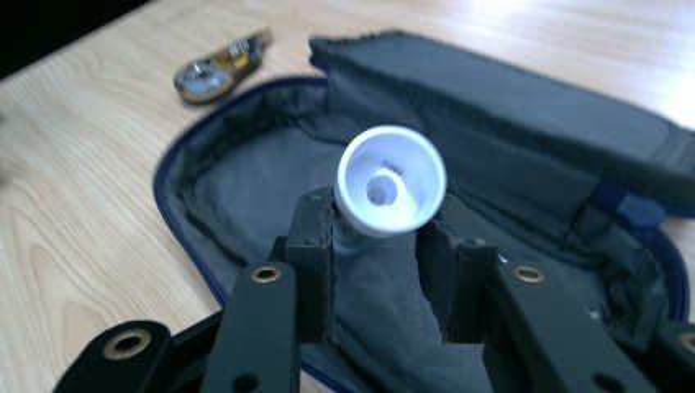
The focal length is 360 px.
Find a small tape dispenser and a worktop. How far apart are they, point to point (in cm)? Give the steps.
Small tape dispenser: at (220, 66), depth ≈ 28.6 cm
Worktop: at (74, 213), depth ≈ 23.1 cm
Offset across the image ≈ 13.9 cm
Depth offset = 28.6 − 23.1 = 5.5 cm
Straight-line distance = √(offset across the image² + depth offset²) = √(13.9² + 5.5²) = 14.9 cm
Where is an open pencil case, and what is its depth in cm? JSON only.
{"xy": [246, 176], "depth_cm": 20.4}
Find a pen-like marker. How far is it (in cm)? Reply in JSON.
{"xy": [390, 192], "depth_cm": 9.6}
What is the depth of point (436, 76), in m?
0.194
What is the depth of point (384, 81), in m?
0.188
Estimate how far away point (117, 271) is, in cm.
19.7
